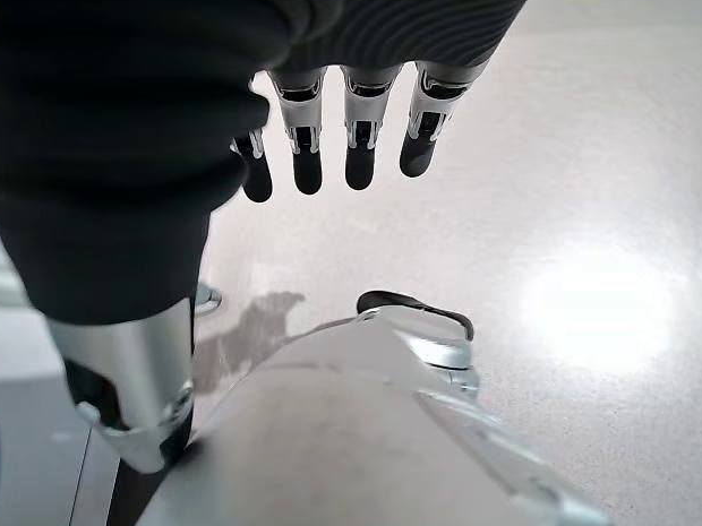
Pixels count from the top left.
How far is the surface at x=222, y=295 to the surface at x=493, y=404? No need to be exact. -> 0.57 m.
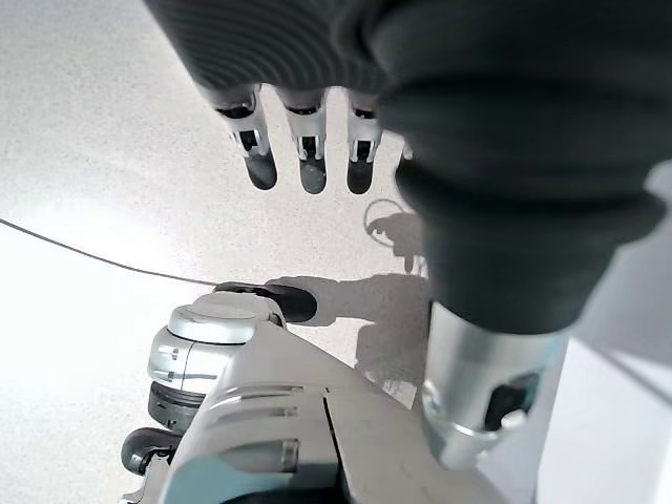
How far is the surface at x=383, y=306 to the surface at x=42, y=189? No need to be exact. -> 0.64 m.
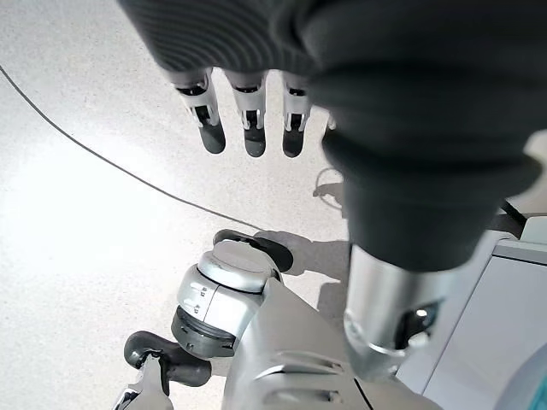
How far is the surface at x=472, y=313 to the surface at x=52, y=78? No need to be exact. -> 0.97 m.
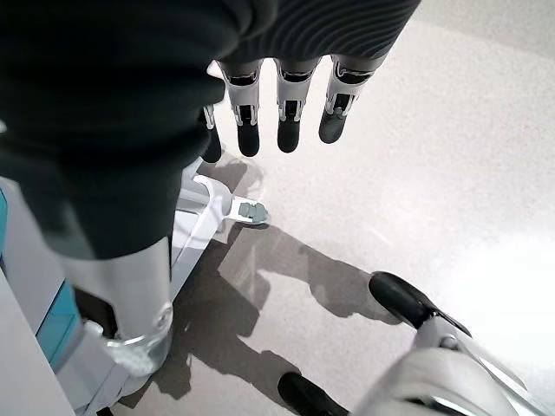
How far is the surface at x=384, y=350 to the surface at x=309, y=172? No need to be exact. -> 0.45 m.
